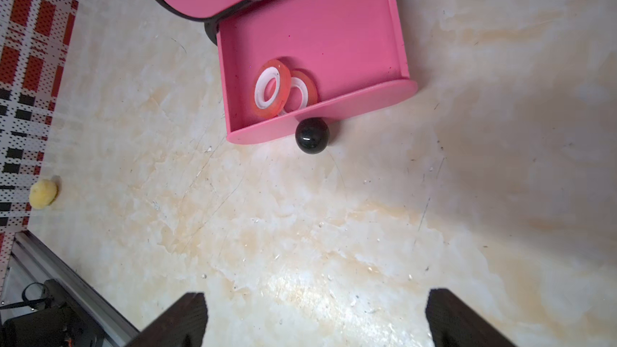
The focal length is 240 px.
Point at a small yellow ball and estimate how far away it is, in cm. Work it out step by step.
Position in the image: (42, 193)
Opposite edges: (43, 179), (43, 208)
Size in pixels = 208 - 179 = 29 px
True size ≈ 5.3 cm
Depth = focal length * true size / size in pixels = 240 * 5.3 / 29 = 43.9 cm
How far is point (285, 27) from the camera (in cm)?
25.1
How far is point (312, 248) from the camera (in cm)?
23.3
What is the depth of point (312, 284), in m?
0.228
